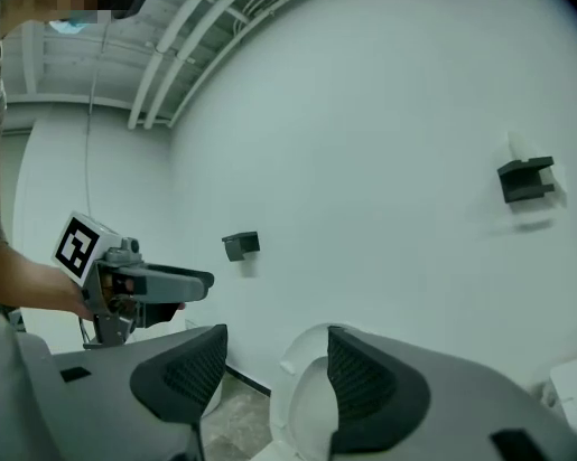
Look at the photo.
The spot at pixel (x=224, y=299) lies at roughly 1.05 m from the camera.
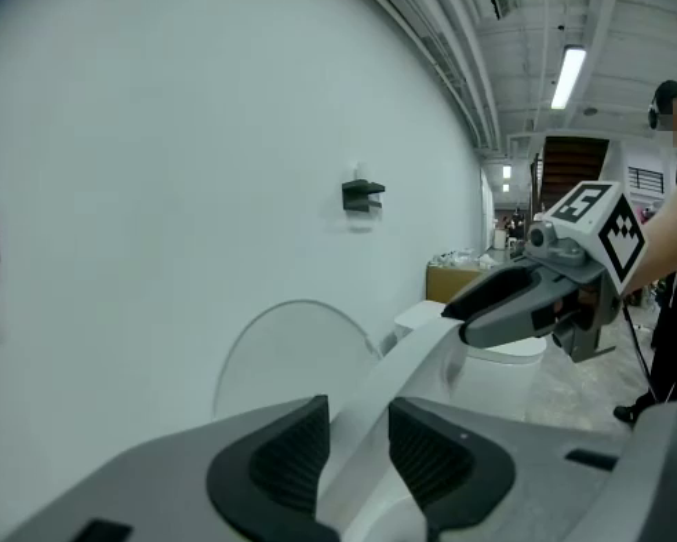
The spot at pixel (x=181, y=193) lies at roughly 0.41 m from the camera.
